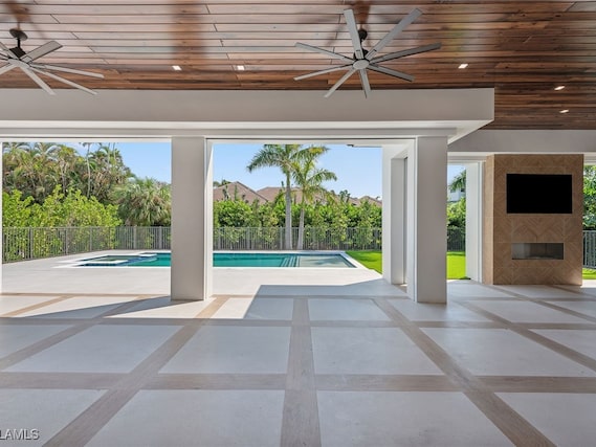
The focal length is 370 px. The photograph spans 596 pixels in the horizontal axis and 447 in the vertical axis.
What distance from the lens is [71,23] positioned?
408 centimetres

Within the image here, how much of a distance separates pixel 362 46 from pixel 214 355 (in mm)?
4002

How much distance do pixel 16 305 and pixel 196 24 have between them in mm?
5450

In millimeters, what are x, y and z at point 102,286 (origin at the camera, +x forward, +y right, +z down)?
(8061, -4286, 1377)

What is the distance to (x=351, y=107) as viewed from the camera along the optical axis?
6.02m

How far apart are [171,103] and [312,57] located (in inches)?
104

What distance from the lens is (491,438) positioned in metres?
2.31

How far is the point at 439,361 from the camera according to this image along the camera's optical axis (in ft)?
11.9

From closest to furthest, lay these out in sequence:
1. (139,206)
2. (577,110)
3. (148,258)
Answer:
(577,110) → (148,258) → (139,206)

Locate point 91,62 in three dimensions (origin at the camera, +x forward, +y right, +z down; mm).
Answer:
(5077, -2843, -2224)

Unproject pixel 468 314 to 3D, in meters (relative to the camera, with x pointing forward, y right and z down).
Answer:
(5.59, 2.62, 1.40)

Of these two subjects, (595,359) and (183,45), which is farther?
(183,45)

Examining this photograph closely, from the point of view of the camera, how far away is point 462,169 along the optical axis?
71.9 feet

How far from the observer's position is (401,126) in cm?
623

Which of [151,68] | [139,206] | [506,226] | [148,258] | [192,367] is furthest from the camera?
[139,206]

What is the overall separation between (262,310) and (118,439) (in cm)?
354

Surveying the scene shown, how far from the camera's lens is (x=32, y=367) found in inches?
136

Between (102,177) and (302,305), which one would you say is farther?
(102,177)

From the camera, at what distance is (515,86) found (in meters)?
5.75

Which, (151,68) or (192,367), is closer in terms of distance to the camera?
(192,367)

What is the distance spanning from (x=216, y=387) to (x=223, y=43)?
3862mm

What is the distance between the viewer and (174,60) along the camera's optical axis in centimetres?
498

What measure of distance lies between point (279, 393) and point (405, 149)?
6.04 m
